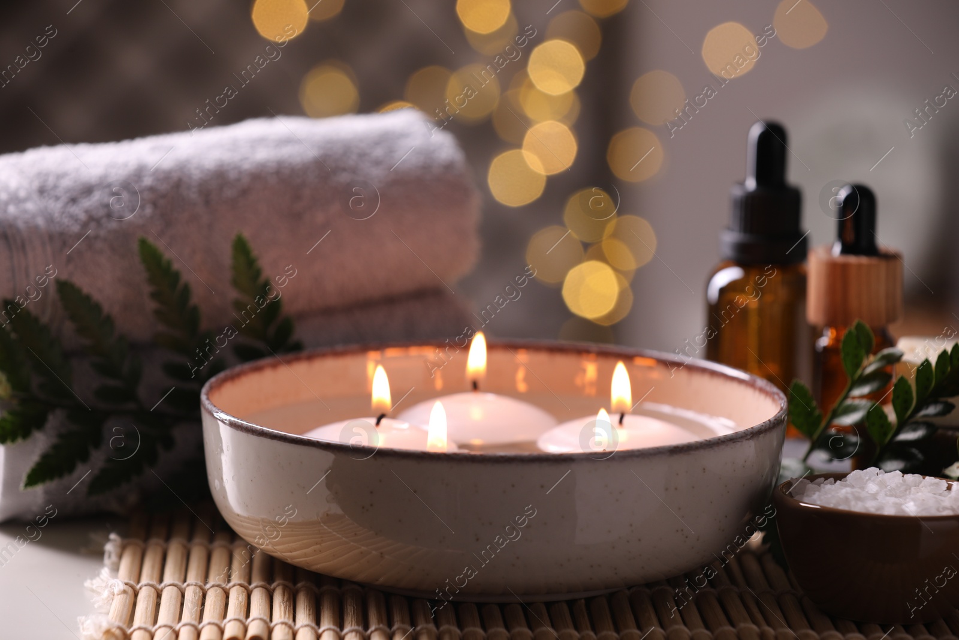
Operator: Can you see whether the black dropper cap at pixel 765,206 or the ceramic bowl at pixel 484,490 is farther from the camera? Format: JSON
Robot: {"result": "black dropper cap"}
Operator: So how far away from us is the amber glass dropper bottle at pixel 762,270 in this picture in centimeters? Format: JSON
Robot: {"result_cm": 48.3}
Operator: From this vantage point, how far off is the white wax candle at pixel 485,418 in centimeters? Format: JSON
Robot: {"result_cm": 38.3}
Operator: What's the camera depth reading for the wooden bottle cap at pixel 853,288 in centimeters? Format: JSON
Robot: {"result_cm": 43.7}
